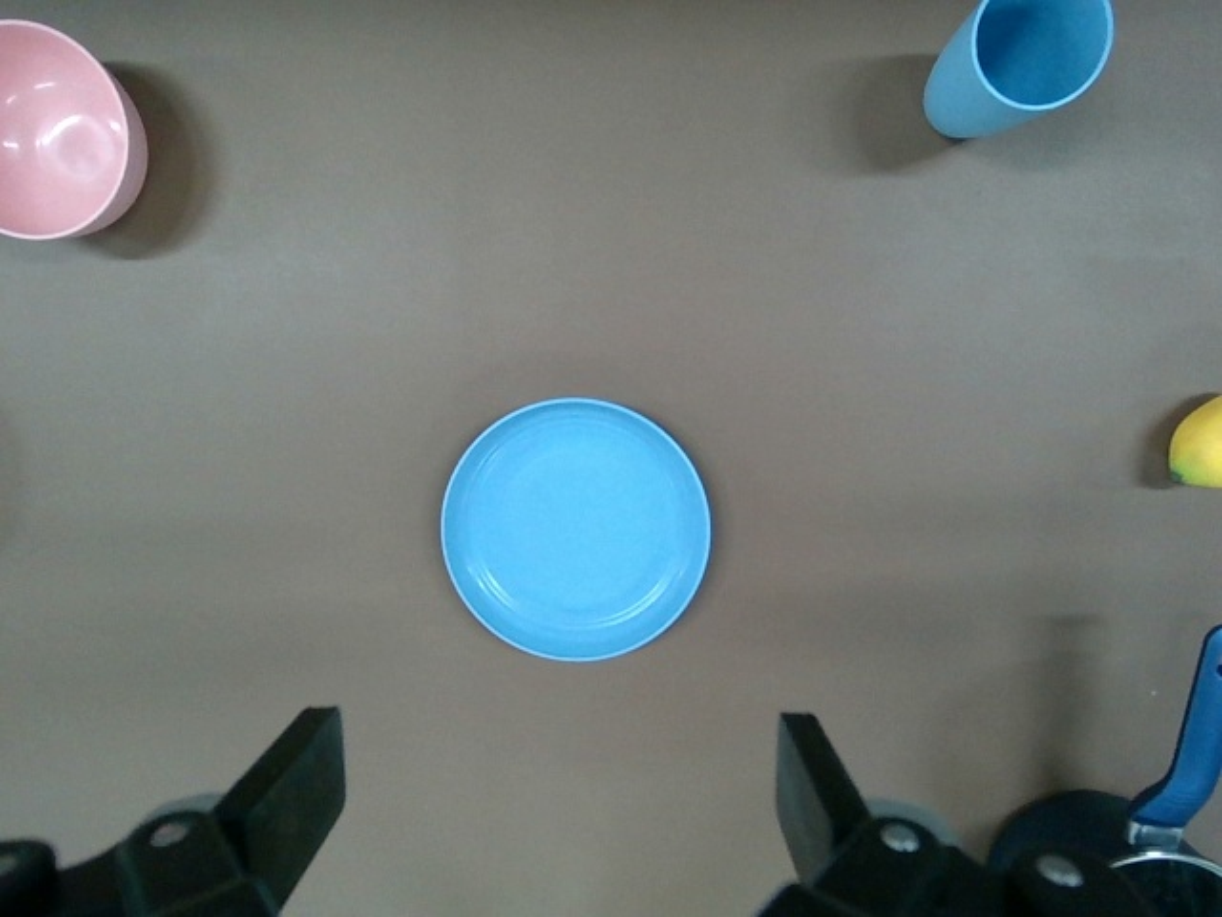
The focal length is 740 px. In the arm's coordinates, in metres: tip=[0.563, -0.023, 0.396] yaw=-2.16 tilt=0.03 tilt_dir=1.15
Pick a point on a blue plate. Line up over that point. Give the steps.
Blue plate: at (575, 511)
Going straight down, the gripper lands at: (613, 476)
Gap right in the picture ≈ -0.029 m
Gap up in the picture ≈ -0.027 m
Picture right, in the arm's axes = (cos(yaw), sin(yaw)) = (cos(-2.16), sin(-2.16)) = (-0.556, -0.831)
Picture up, in the arm's axes = (-sin(yaw), cos(yaw)) = (0.831, -0.556)
Move = gap right × picture right + gap up × picture up = -0.029 × (-0.556, -0.831) + (-0.027) × (0.831, -0.556) = (-0.006, 0.039) m
Target = tip + move = (0.563, -0.023) + (-0.006, 0.039) = (0.557, 0.016) m
Length of the move = √((-0.006)² + 0.039²) = 0.039 m
Lined up already (within 0.02 m)? 0.039 ≥ 0.02, so no
